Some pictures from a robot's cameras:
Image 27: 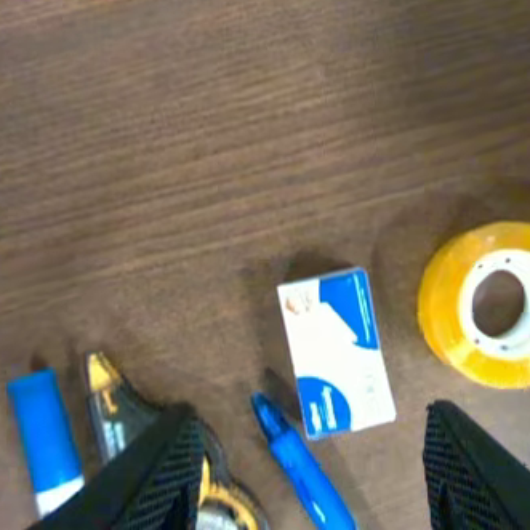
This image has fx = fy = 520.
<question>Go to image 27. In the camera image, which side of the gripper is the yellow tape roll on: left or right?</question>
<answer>right</answer>
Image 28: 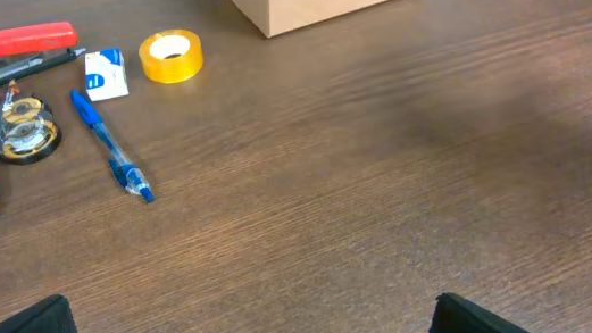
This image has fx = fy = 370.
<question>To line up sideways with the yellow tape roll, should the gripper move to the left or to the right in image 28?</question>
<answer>left</answer>
